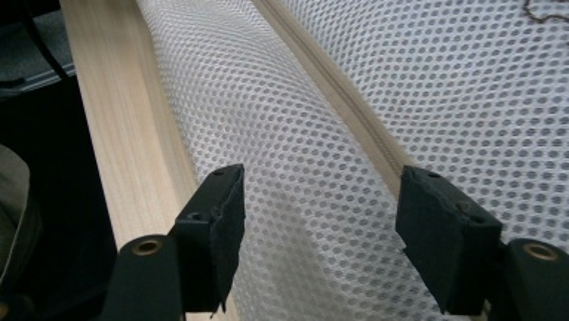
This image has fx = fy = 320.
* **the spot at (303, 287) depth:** 11 cm.
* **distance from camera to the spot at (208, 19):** 21 cm.
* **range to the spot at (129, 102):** 23 cm.
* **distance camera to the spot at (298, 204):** 12 cm.
